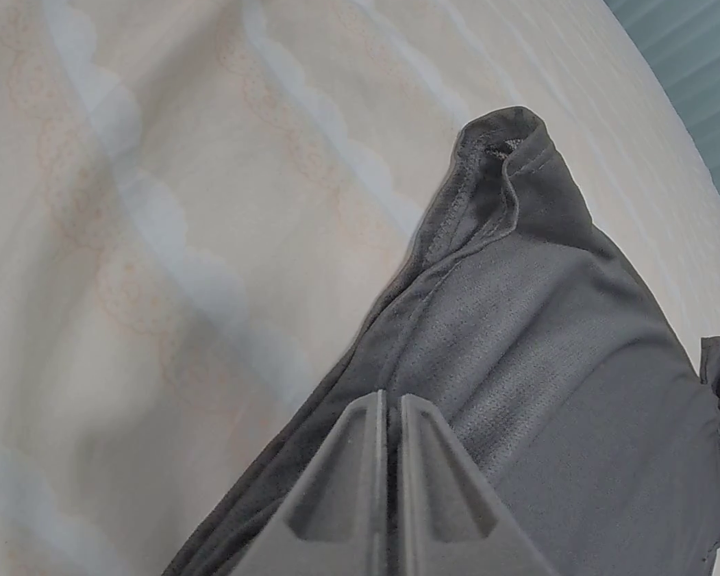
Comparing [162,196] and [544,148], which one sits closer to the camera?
[162,196]

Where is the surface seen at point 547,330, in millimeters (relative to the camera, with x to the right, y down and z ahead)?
(89, 23, 158)

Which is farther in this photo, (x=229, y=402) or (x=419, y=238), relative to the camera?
(x=419, y=238)

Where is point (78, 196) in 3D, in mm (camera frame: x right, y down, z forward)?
(-76, -21, 80)

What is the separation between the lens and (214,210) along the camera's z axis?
0.106 metres

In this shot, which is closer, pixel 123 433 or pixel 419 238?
pixel 123 433

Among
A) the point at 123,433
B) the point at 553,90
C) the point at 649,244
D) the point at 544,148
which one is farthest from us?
the point at 649,244

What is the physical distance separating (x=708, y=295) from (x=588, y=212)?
0.451m

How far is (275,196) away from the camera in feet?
0.386

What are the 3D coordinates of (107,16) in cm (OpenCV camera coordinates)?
(-9.7, -9.4, 9.1)

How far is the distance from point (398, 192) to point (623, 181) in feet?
0.953

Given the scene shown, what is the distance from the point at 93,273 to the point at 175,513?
0.067 meters

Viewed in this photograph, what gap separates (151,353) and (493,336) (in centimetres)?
11.6

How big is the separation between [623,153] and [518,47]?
0.184 meters

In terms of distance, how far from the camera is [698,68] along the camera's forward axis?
81.5 centimetres

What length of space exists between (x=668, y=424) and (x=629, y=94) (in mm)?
507

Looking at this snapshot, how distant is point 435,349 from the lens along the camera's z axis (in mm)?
123

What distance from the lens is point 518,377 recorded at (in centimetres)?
13.9

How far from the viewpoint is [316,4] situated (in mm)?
144

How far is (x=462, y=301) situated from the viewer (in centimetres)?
13.4

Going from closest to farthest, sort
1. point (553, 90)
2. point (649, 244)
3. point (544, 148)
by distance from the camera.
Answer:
point (544, 148), point (553, 90), point (649, 244)

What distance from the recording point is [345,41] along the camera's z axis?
148 millimetres

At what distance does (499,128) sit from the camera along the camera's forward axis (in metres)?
0.154
